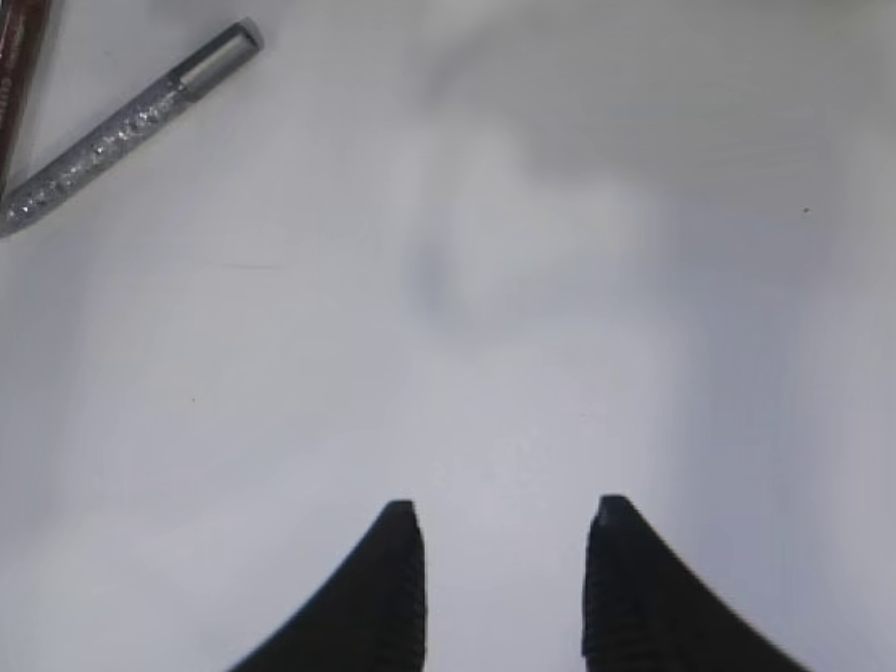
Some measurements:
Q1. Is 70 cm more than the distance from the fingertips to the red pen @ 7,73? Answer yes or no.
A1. yes

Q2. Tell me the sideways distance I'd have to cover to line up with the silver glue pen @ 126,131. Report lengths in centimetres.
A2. From here, 13.7 cm left.

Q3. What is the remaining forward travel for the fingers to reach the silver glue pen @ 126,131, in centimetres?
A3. Approximately 21.5 cm.

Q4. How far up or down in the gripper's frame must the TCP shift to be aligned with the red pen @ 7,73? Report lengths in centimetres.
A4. Go 4.6 cm up.

